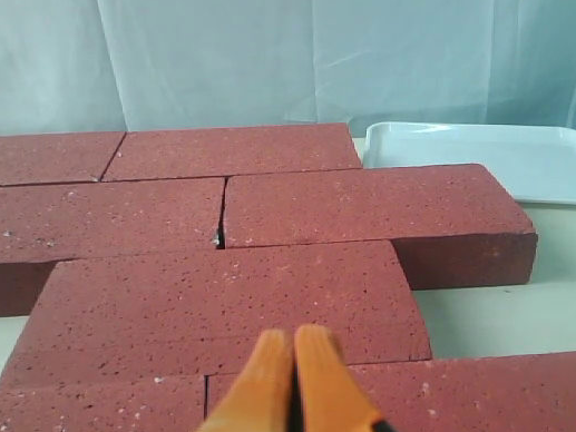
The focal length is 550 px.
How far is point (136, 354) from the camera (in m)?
0.308
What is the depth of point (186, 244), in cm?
40.4
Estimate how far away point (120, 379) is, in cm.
29.3
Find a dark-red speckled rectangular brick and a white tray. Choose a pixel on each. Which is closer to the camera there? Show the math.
Dark-red speckled rectangular brick: at (178, 313), depth ≈ 33.7 cm
White tray: at (544, 164), depth ≈ 61.8 cm
Depths: 33.7 < 61.8
Closer to the camera: dark-red speckled rectangular brick
